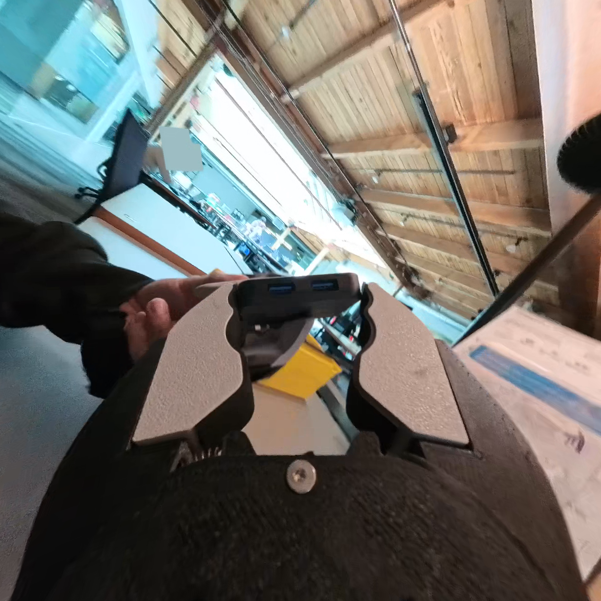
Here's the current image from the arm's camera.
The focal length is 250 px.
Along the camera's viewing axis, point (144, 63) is 4.85m out.
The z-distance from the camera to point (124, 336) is 0.19m.
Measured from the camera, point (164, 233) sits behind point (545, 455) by 0.46m.
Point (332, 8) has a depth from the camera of 2.80m.
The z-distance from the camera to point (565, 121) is 1.41m.
